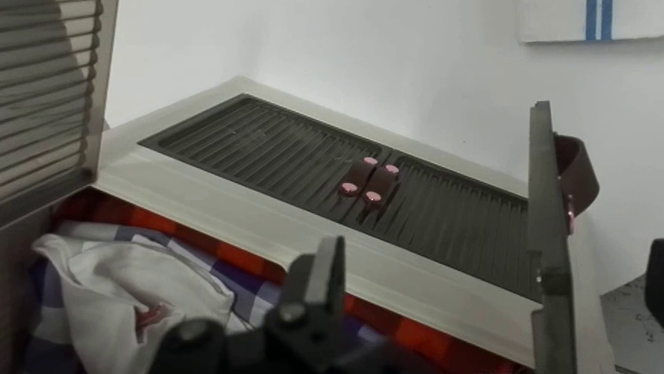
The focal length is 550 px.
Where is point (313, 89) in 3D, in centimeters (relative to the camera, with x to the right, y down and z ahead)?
(-2.3, -12.7, 72.5)

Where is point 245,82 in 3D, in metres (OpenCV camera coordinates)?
(-0.111, -0.136, 0.737)

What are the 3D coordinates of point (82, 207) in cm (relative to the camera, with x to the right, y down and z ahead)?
(-21.1, 1.8, 49.5)

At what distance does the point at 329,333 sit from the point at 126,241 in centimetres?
39.9

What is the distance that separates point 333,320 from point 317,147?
51.0 centimetres

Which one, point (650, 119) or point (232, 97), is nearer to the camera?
point (650, 119)

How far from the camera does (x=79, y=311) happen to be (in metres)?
0.44

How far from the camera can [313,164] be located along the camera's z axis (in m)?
0.58

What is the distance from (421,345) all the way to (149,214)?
0.826ft

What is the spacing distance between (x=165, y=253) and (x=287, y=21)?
36.2 centimetres

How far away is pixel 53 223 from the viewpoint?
0.48m

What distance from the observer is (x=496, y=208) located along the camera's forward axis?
1.948ft

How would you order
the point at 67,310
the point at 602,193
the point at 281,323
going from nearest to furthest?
the point at 281,323, the point at 67,310, the point at 602,193

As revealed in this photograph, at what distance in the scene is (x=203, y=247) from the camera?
474 mm

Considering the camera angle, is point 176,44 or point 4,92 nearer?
point 4,92

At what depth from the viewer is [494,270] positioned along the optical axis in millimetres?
472

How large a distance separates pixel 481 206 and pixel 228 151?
271 mm

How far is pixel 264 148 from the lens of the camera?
1.920 feet

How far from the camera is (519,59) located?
2.020 feet

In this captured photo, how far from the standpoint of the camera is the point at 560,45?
0.59 meters

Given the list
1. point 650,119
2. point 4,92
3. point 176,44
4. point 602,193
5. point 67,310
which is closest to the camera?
point 4,92

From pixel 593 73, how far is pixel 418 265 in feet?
1.07

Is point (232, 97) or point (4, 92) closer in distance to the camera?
point (4, 92)
